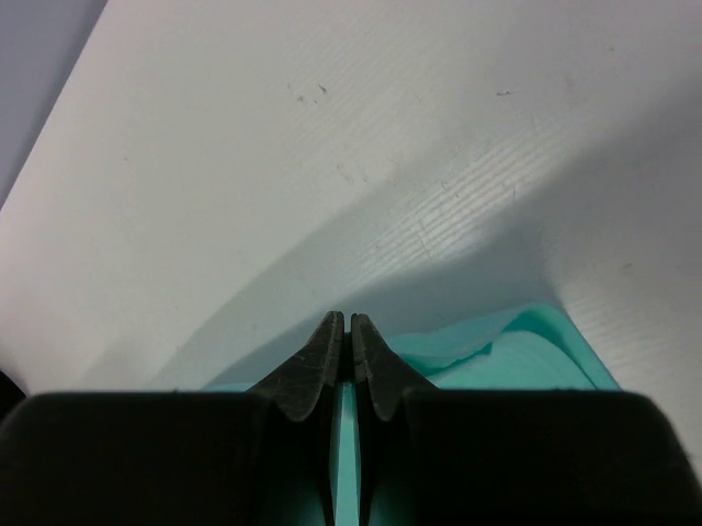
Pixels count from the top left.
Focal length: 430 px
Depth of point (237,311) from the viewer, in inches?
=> ~13.1 in
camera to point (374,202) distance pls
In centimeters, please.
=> ~25.6 cm
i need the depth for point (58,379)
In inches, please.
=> ~19.8 in
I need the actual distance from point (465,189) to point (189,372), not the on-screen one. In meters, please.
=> ~0.287 m
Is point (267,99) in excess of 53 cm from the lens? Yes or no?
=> no
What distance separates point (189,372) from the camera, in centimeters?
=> ~38.0 cm
